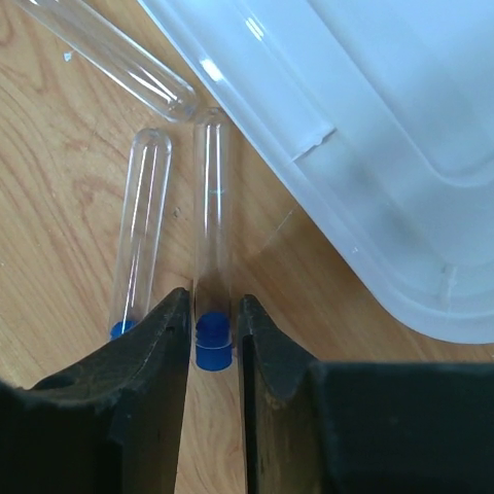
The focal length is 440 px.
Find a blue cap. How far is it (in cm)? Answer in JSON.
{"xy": [211, 328], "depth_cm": 15.0}
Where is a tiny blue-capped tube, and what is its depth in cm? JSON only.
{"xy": [151, 144], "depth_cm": 13.6}
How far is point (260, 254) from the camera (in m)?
0.146
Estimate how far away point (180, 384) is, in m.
0.127
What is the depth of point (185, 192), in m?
0.144
